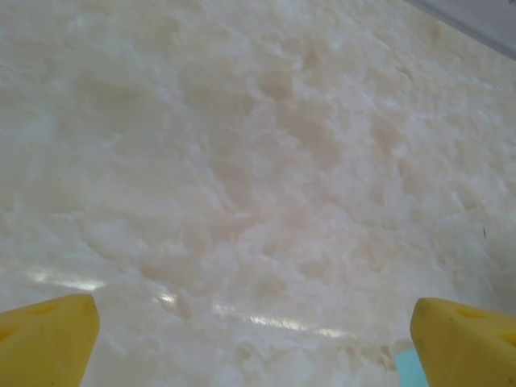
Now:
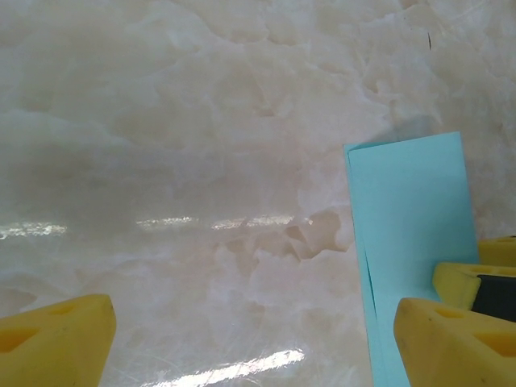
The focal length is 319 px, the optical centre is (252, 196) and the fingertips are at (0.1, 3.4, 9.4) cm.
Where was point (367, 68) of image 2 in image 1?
[439, 247]
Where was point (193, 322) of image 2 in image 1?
out of view
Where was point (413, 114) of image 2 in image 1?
[470, 281]
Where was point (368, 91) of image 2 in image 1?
[439, 263]
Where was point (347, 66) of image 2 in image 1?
[427, 245]
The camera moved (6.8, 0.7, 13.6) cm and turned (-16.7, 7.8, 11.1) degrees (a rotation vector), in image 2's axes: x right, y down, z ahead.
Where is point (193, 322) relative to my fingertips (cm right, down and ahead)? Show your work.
Same point in image 1: out of view, so can't triangulate
Depth by eye ~ 15.6 cm
Right of the camera = (x - centre x) * depth / focal length = (193 - 252) * 15.6 / 319 = -2.9 cm
Down from the camera = (y - centre y) * depth / focal length = (322 - 196) * 15.6 / 319 = 6.2 cm
Offset = (right, down, depth) - fingertips = (-2.9, 6.2, 15.6) - (0.1, 3.4, 9.4) = (-3.0, 2.8, 6.2) cm
Would the fingertips close on that exact spot? no
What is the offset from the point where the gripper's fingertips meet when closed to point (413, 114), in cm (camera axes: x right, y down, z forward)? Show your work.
Same point in image 1: (470, 281)
Lens distortion: small, but the parallax is too slight for a reliable depth
Depth by eye ~ 23.1 cm
Right of the camera ~ 11.8 cm
Down from the camera ~ -6.0 cm
Offset = (right, down, depth) - fingertips = (11.8, -6.0, 23.1) - (0.1, 3.4, 9.4) = (11.7, -9.4, 13.7) cm
Would the fingertips close on that exact spot? no
